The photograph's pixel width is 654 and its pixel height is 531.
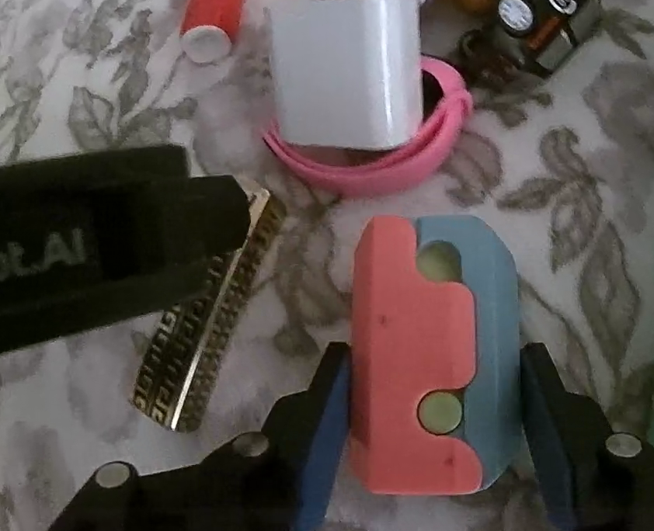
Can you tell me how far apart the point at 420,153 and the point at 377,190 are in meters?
0.017

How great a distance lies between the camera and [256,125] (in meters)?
0.166

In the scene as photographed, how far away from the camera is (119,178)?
54 mm

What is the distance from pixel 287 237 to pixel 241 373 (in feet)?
0.147

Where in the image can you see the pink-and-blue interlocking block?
(433, 351)

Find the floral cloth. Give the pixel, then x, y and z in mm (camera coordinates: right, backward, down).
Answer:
(586, 180), at (75, -124, -25)

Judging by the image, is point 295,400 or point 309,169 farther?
point 309,169

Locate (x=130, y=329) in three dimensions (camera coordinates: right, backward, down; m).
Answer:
(-0.072, -0.163, 0.024)

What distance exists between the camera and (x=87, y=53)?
0.733 ft

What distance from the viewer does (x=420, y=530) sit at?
4.56 inches

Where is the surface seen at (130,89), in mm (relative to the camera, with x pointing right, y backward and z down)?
(-95, -199, -78)

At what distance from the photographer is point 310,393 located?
0.099 m

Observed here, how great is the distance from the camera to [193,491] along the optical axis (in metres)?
0.076

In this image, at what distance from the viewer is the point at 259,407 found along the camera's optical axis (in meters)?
0.140

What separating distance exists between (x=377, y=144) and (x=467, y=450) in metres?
0.080

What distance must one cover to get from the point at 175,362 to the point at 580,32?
158 mm

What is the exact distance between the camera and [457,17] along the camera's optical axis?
148mm

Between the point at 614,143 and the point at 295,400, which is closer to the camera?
the point at 295,400

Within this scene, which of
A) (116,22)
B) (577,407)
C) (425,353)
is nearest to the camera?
(577,407)
